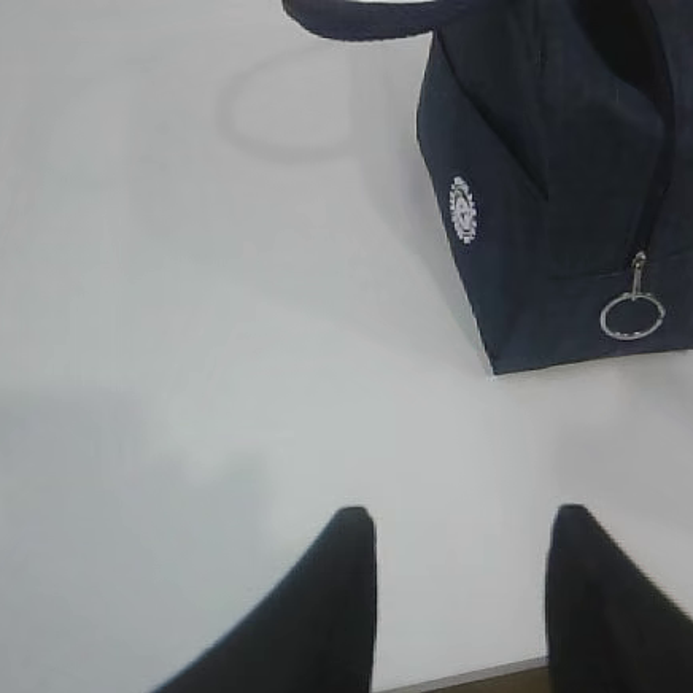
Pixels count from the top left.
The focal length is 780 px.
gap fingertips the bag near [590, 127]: 23 centimetres.
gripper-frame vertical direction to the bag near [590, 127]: Up.
